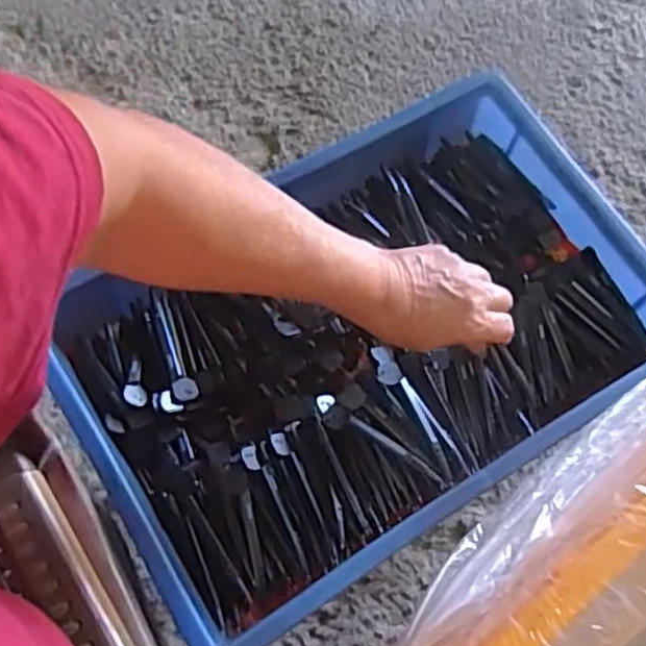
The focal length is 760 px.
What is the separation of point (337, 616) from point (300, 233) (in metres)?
0.56

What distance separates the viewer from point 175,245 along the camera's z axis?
1.136 feet

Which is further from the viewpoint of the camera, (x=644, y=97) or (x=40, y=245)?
(x=644, y=97)

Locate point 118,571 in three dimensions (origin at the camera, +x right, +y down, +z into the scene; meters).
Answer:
(-0.129, 0.158, 0.486)

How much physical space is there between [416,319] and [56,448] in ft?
0.79

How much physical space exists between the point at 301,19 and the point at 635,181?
547mm

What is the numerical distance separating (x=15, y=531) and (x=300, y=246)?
24.2cm

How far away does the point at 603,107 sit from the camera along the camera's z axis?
109.0cm

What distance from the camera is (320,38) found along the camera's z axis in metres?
1.14

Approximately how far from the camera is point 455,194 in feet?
2.06

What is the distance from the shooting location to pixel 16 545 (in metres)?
0.46

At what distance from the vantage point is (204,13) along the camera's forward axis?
115.4 cm

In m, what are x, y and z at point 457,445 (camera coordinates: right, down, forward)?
(0.100, 0.091, 0.552)

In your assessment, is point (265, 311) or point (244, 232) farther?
point (265, 311)

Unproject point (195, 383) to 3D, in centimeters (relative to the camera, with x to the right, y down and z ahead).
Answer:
(-9.2, 4.5, 55.9)

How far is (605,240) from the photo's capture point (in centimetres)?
59.9

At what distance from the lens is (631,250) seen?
0.59m

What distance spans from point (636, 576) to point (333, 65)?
95.6cm

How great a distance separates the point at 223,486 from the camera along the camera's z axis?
0.55 metres

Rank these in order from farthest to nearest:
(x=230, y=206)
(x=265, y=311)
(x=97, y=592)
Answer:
1. (x=265, y=311)
2. (x=97, y=592)
3. (x=230, y=206)

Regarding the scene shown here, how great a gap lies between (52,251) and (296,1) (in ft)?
3.31

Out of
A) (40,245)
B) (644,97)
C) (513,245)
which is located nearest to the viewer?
(40,245)
